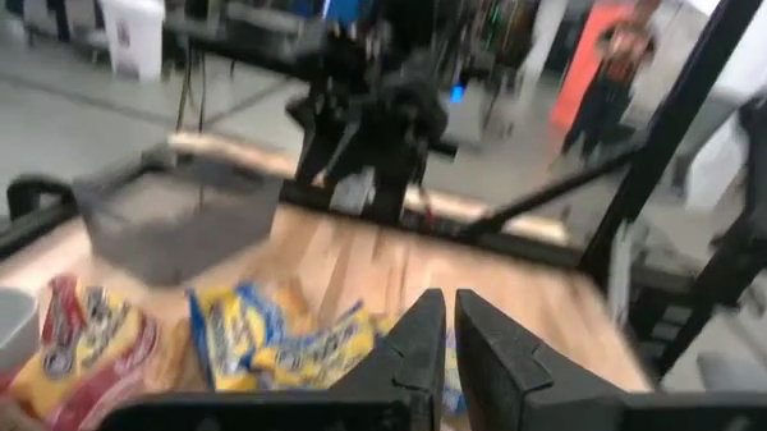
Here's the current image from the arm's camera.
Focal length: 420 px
How far is it, along the gripper's heading, from the fingertips to the grey bin at 174,221?
Answer: approximately 31 cm
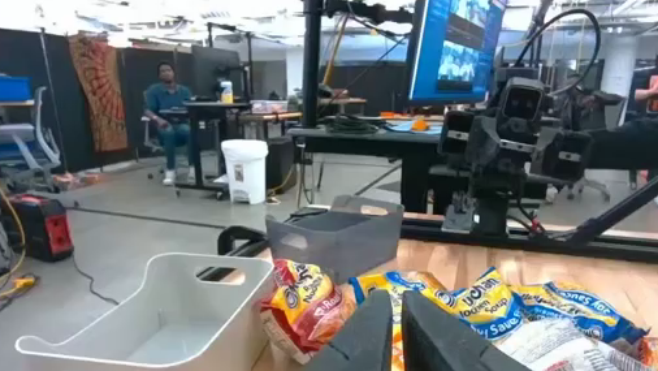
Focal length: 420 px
How far is it, along the gripper's heading, from the fingertips to the white bin at 177,341?
Answer: approximately 29 cm
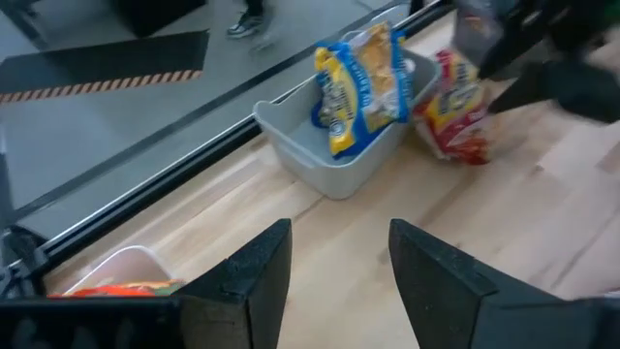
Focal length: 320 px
How far is it, along the gripper's heading, from the fingertips to the grey bin at 325,177?
Answer: approximately 22 cm
